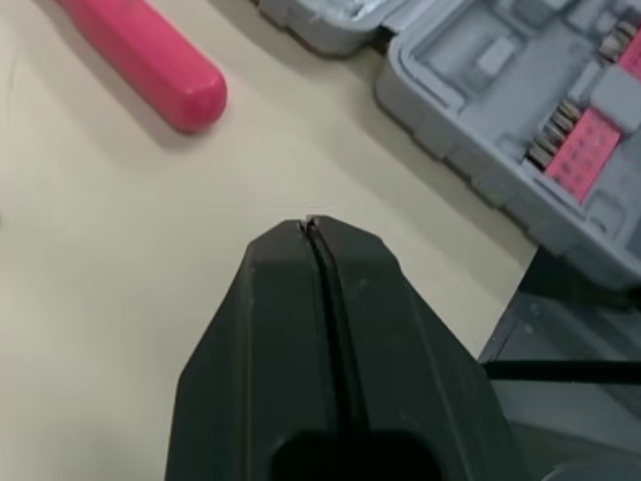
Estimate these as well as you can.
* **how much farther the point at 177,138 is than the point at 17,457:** 5.1 centimetres
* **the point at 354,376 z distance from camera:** 6.3 centimetres
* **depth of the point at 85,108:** 19.5 centimetres
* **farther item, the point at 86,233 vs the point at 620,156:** The point at 620,156
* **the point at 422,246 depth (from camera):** 21.6 centimetres
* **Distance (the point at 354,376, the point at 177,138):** 15.3 centimetres
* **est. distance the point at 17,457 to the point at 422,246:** 13.3 centimetres
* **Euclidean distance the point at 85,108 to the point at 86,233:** 4.3 centimetres
